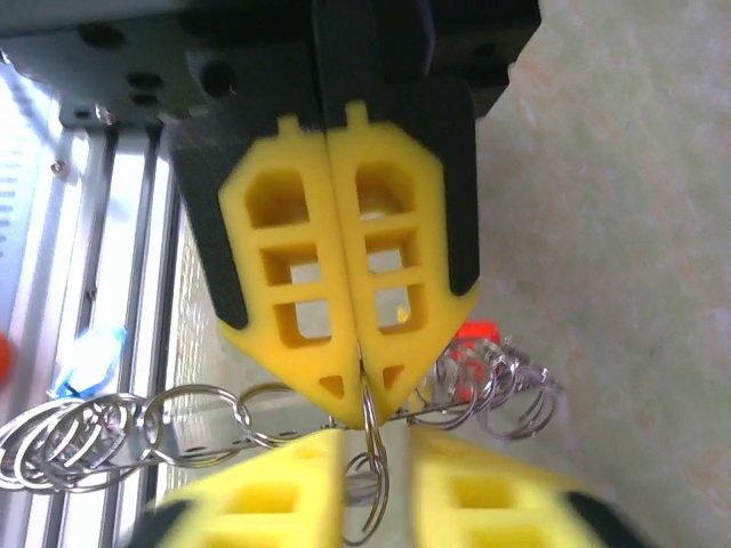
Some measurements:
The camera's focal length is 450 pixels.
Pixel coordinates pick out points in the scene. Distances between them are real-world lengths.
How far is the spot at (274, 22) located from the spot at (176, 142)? About 26 millimetres.
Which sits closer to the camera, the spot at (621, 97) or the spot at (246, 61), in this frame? The spot at (246, 61).
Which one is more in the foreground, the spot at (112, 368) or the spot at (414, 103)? The spot at (414, 103).
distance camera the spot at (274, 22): About 75 millimetres.
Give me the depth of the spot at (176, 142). About 74 millimetres.
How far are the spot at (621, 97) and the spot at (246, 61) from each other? About 412 millimetres.
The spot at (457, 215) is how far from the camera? About 81 millimetres.
